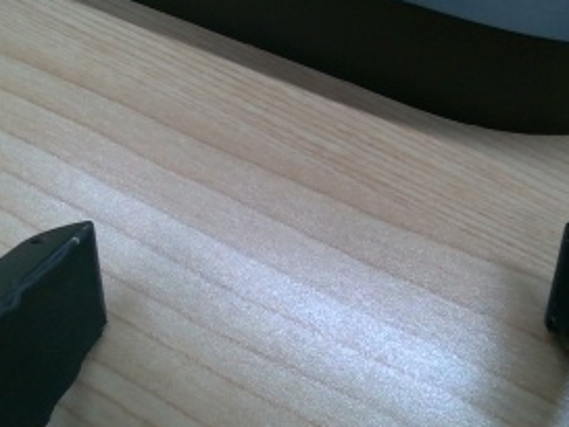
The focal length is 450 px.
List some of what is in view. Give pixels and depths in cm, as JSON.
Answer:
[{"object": "tray wall", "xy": [469, 65], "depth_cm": 10.2}]

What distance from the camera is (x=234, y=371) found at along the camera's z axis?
0.300 feet

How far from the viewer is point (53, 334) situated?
0.065 metres

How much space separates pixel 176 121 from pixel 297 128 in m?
0.032

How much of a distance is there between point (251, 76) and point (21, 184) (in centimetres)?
6.5

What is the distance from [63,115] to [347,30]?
7.7 centimetres

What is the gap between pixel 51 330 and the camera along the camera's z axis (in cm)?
6.4

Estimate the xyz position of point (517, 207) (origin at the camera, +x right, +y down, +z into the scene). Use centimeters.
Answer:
(5.6, -0.1, 10.8)

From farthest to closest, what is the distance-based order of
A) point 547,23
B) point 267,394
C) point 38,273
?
point 547,23 → point 267,394 → point 38,273

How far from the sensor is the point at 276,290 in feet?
0.324

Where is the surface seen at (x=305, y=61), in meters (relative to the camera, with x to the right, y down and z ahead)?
(0.006, -0.042, 0.125)

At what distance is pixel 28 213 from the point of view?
10.7cm

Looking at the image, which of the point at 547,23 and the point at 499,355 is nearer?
the point at 499,355

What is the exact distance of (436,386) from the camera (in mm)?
90

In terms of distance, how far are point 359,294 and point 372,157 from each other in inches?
1.41

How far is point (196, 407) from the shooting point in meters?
0.089

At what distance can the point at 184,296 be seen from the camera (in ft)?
0.322

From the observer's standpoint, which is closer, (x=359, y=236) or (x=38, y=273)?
(x=38, y=273)
